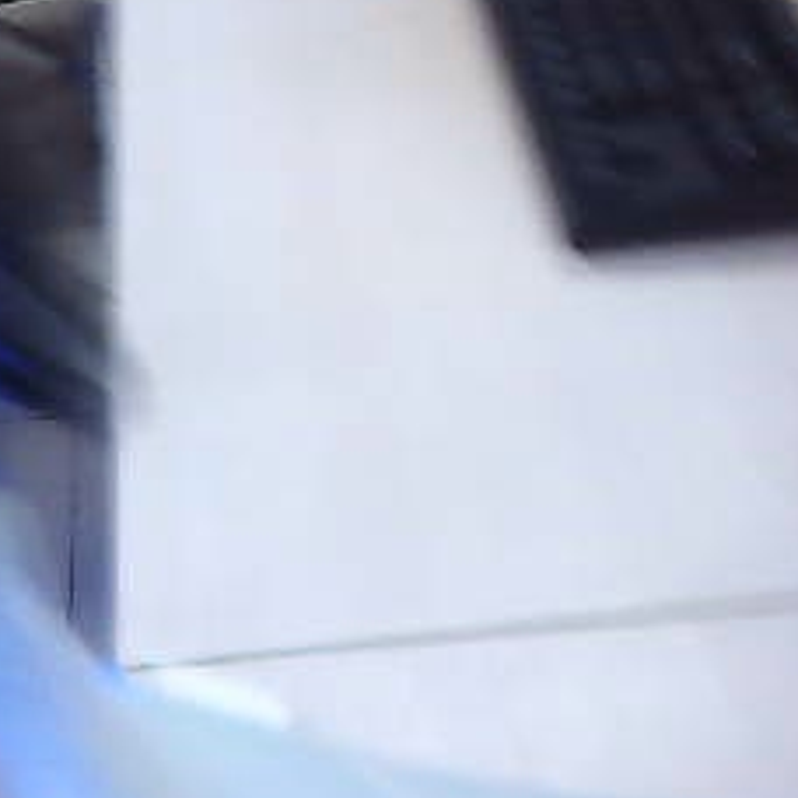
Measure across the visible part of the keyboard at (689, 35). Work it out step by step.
Actual size ≈ 13.1 cm
Edges: (522, 95), (790, 0)
Size in pixels = √((790 − 522)² + (95 − 0)²) = 284 px
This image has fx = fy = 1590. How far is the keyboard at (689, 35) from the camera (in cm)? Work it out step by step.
Distance = focal length × actual size ÷ size in pixels = 1590 × 13.1 ÷ 284 = 73.3 cm
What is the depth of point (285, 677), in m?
0.51
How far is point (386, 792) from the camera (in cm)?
47.6
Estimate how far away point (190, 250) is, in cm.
69.7
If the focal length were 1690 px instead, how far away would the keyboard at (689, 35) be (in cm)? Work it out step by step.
Distance = focal length × actual size ÷ size in pixels = 1690 × 13.1 ÷ 284 = 78.0 cm
